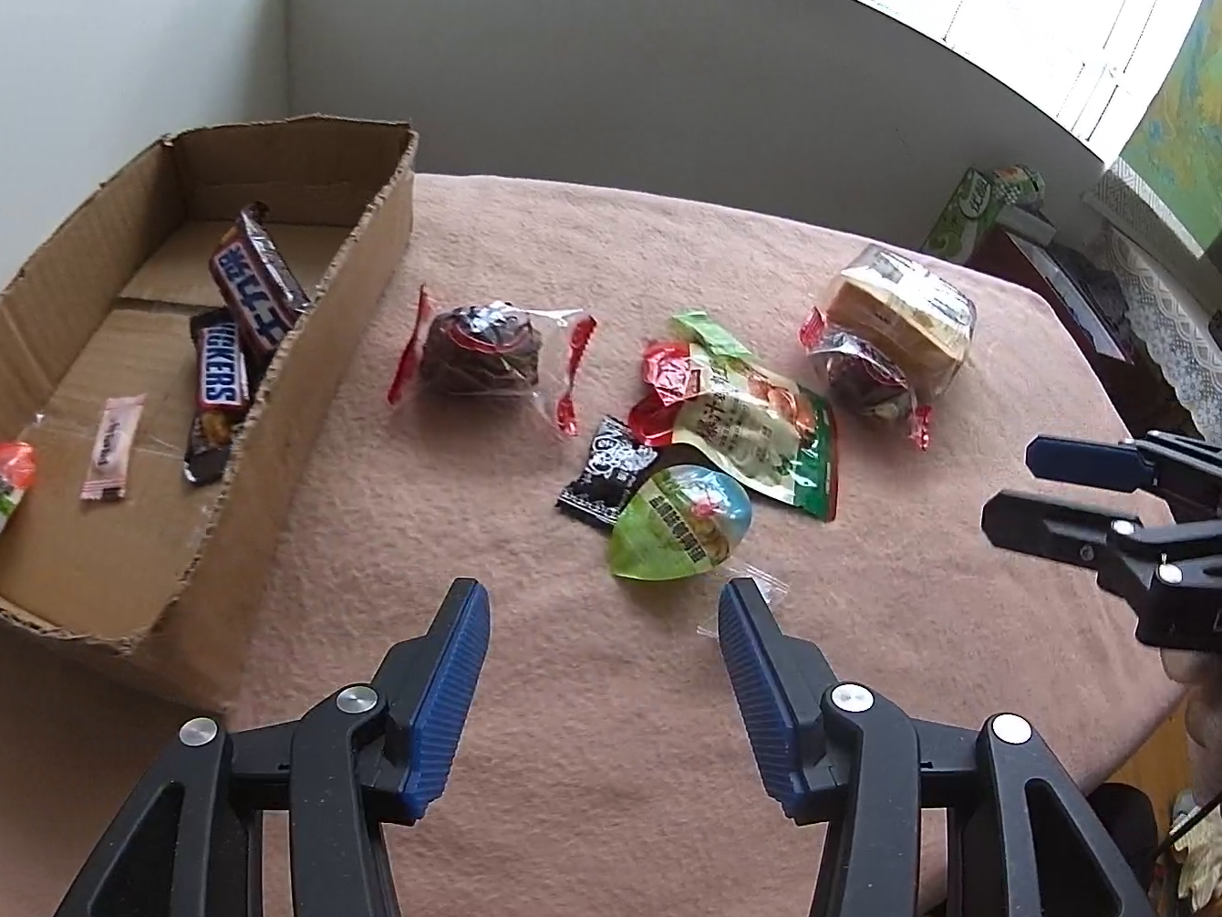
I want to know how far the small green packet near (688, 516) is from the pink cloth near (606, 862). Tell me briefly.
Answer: Roughly 11.3 cm in a straight line.
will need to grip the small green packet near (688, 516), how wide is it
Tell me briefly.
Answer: My estimate is 4.5 cm.
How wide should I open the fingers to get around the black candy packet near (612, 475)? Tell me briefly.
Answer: roughly 2.0 cm
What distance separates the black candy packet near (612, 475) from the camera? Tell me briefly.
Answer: About 19.9 cm from the camera.
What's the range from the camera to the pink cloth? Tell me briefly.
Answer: 12.6 cm.
